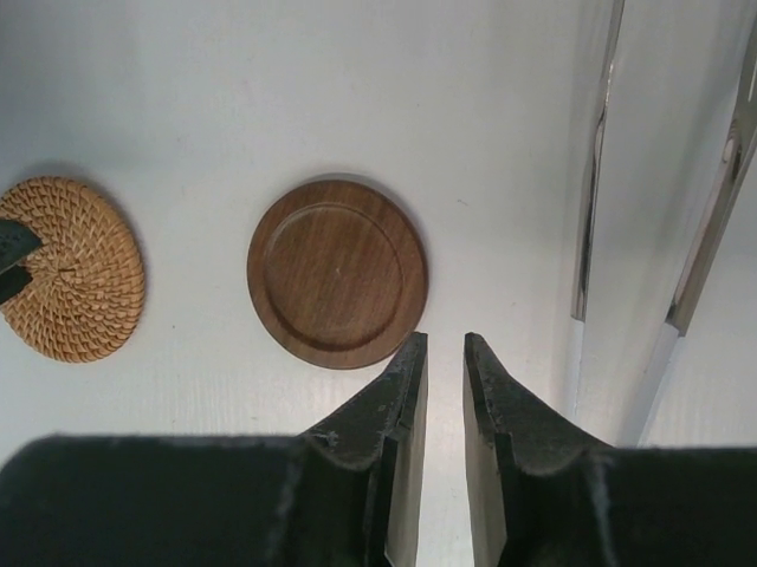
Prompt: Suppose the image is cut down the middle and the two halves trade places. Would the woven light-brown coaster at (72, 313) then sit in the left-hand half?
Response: no

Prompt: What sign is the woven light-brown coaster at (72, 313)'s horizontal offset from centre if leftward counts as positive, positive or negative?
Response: positive

